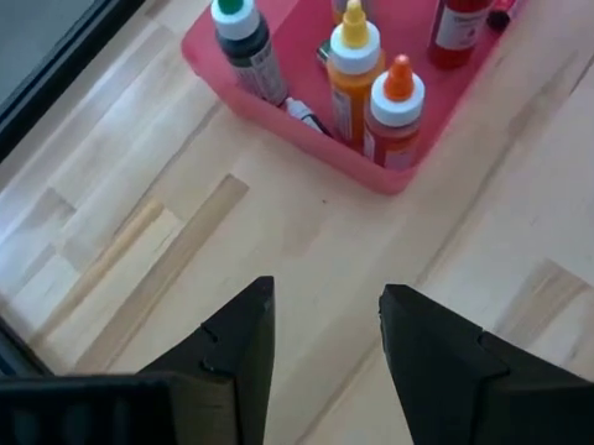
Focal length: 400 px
The estimated depth of the tray located at column 392, row 178 from the camera is 0.248 metres.
The distance from the camera to point column 246, row 278 comes out to 0.293 metres.
As the crow flies, the tray located at column 392, row 178 to point column 350, row 41 is 0.083 metres.
Comparing point column 561, row 427 with point column 175, row 103, the object at greater depth is point column 175, row 103.
